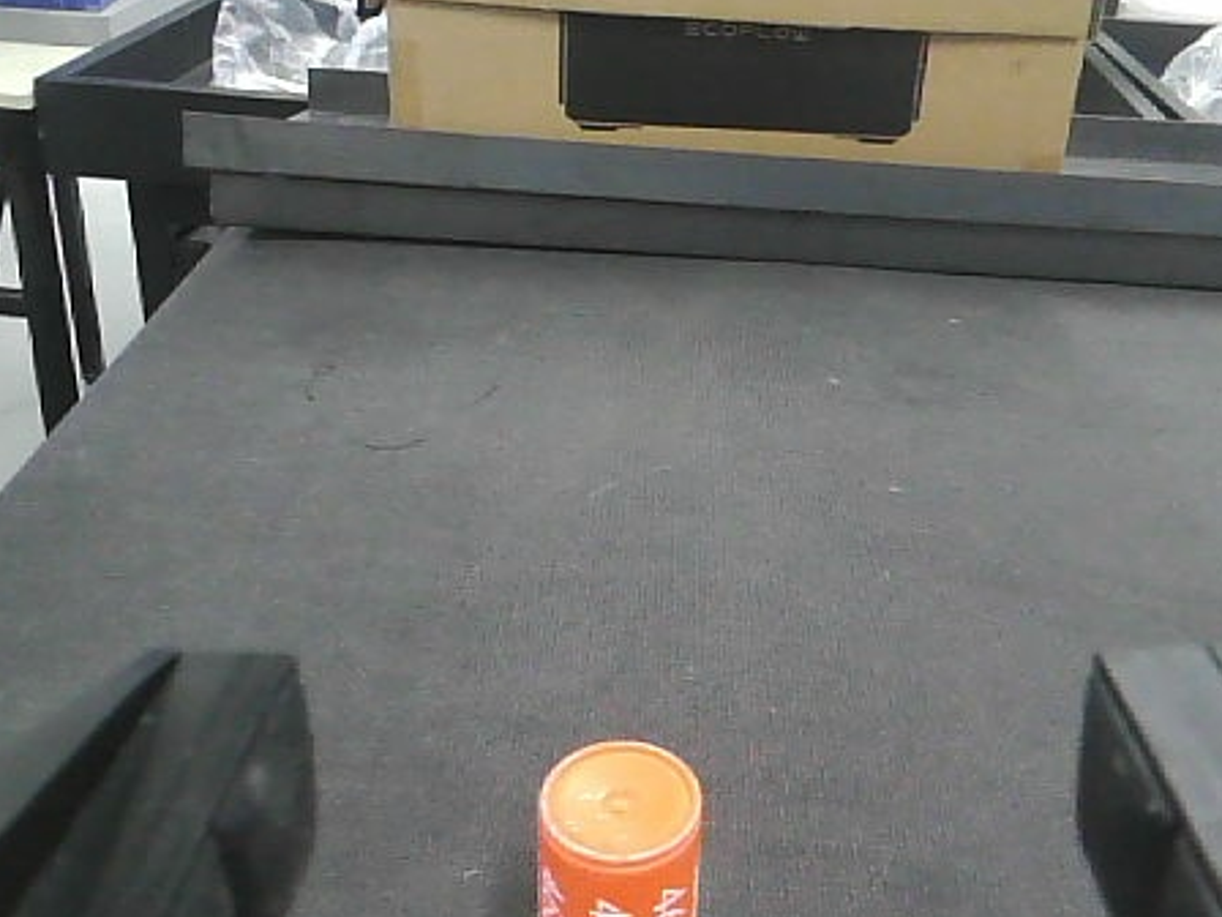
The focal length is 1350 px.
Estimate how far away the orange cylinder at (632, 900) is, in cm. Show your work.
Physical span ≈ 4.4 cm
Edges: (538, 900), (699, 900)
Apparent span = 699 − 538 = 161 px
Depth = focal length × physical span / apparent span = 1350 × 4.4 / 161 = 36.9 cm
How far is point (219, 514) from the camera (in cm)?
62.1
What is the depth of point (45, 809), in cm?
8.7
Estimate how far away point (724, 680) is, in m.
0.535
